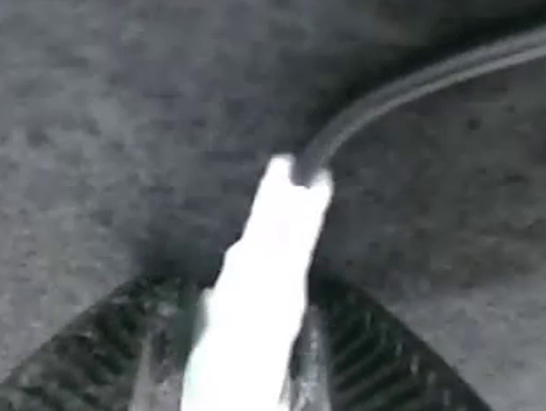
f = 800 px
**What's the z-distance of the spot at pixel (x=157, y=141) from the camera? I need it in millimetres. A rough figure will do.**
97 mm

**Please tell me the depth of the small white two-prong plug at pixel (x=250, y=318) as seen from the camera. I need it in millimetres. A rough figure will do.**
116 mm

**Which is closer to the camera if you compare the spot at pixel (x=93, y=174) and the spot at pixel (x=513, y=30)?**
The spot at pixel (x=513, y=30)

**What's the z-distance of the spot at pixel (x=341, y=62) from the camera? I need it in millimetres. A rough figure will do.**
85 mm

**How far back from the lens is the spot at pixel (x=485, y=234)? I need it in millimetres. A rough figure will do.**
113 mm

